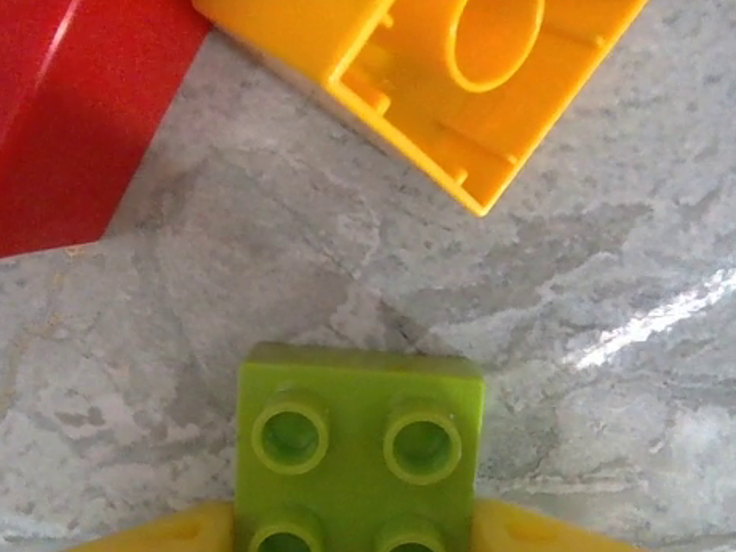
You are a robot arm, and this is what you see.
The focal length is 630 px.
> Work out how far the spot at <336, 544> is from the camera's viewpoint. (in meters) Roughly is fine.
0.08 m.
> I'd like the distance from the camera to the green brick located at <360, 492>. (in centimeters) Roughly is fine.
8 cm.
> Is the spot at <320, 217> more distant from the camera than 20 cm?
No.
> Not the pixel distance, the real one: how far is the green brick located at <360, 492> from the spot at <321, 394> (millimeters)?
14 mm.
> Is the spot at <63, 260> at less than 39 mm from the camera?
No.
